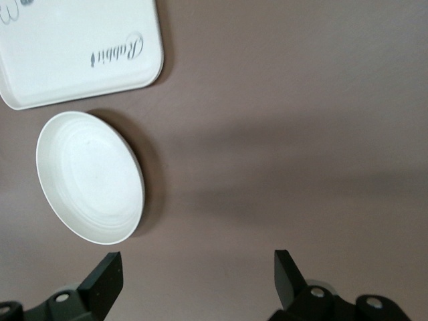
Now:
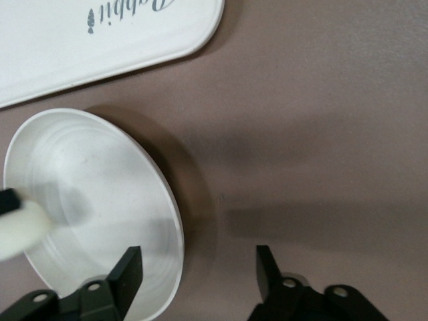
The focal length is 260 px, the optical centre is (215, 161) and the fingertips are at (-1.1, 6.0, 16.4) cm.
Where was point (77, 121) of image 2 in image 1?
[83, 118]
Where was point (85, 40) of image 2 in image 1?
[88, 70]
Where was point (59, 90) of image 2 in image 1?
[72, 99]
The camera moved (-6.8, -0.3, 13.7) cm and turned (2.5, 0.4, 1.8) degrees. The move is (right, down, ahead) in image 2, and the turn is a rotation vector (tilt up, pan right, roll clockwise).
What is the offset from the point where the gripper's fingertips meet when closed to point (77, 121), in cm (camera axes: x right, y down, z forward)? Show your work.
Same point in image 1: (83, 118)
Lens distortion: small
Corrected for the turn = (83, 118) rotated by (-2.5, -0.4, -1.8) degrees = (80, 134)
Parallax in y = 134 − 121 = 13 px
Pixels from centre = 134 − 161 = -27 px
Depth = (focal length × move down − pixels from centre × move ahead) ÷ parallax = (260 × (-0.3) − (-27) × 13.7) ÷ 13 = (-78 − (-369.9)) ÷ 13 = 291.9 ÷ 13 = 22.5 cm
Right of the camera ≈ -12.1 cm
Down from the camera ≈ -3.5 cm
Offset = (right, down, depth) − fingertips = (-12.1, -3.5, 22.5) − (-1.1, 6.0, 16.4) = (-11.0, -9.5, 6.1) cm
Between the fingers? no
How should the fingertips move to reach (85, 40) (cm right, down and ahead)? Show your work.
Same point in image 1: (88, 70)
Lens distortion: small
Corrected for the turn = (88, 70) rotated by (-2.5, -0.4, -1.8) degrees = (85, 86)
Parallax in y = 86 − 40 = 46 px
Pixels from centre = 86 − 161 = -75 px
Depth = (focal length × move down − pixels from centre × move ahead) ÷ parallax = (260 × (-0.3) − (-75) × 13.7) ÷ 46 = (-78 − (-1027.5)) ÷ 46 = 949.5 ÷ 46 = 20.6 cm
Right of the camera ≈ -10.4 cm
Down from the camera ≈ -9.8 cm
Offset = (right, down, depth) − fingertips = (-10.4, -9.8, 20.6) − (-1.1, 6.0, 16.4) = (-9.3, -15.8, 4.2) cm
Between the fingers? no
